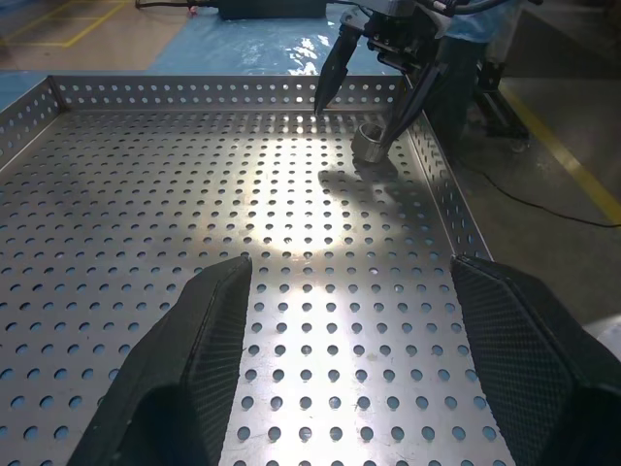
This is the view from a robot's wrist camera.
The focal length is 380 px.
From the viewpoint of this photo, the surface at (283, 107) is 44cm away.
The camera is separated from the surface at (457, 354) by 21cm.
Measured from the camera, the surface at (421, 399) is 19cm away.
